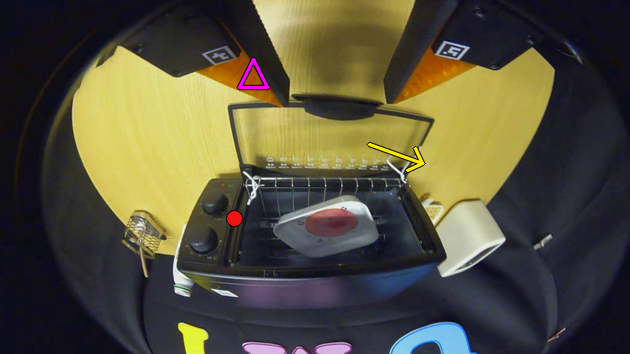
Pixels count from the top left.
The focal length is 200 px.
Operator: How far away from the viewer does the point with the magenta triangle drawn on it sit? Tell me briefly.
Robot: 9.9 cm, roughly.
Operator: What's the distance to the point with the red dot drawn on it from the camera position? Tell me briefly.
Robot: Depth: 24.5 cm.
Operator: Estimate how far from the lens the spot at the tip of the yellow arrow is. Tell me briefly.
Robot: Around 32.8 cm.
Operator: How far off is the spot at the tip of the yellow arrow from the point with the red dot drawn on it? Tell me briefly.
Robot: They're about 31.8 cm apart.
